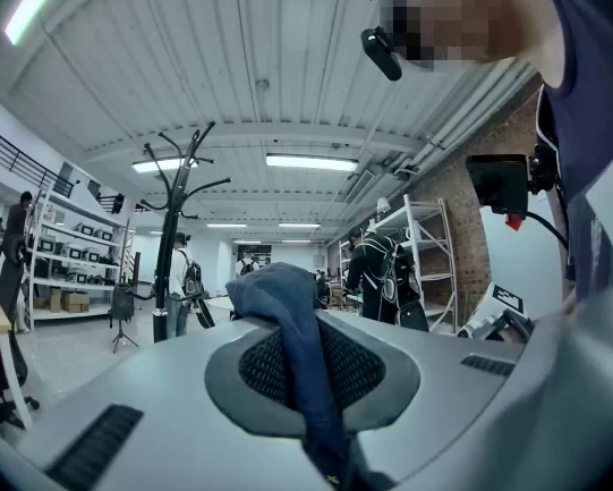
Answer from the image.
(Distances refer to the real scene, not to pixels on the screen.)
Question: Please estimate how far point (x=408, y=86) lies from point (x=218, y=151).
Answer: 2.50 metres

Question: Please report the distance between the lens and point (x=206, y=178).
Answer: 2.74 metres

Question: Estimate how far point (x=292, y=234) lies from point (x=312, y=214) in the physical scene.
Answer: 0.73 metres

Question: how far behind point (x=218, y=151), depth-wise, is point (x=292, y=234)?
Answer: 2.34 metres

Question: Camera-to-point (x=408, y=86) range?
Answer: 1.12 metres

